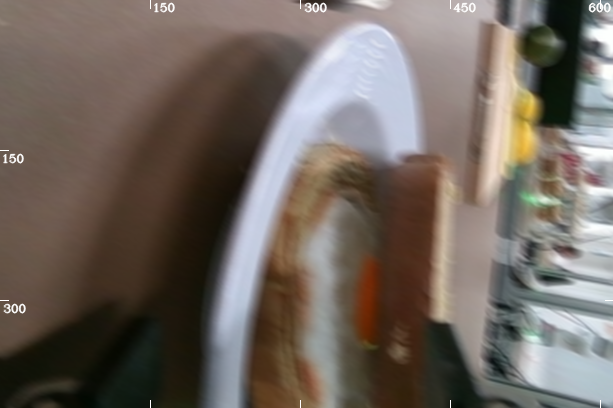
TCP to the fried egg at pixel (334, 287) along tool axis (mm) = 52
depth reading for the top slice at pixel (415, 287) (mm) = 194
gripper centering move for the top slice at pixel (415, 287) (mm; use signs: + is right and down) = 37, -11
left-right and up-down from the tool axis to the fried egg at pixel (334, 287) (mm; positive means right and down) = 12, -4
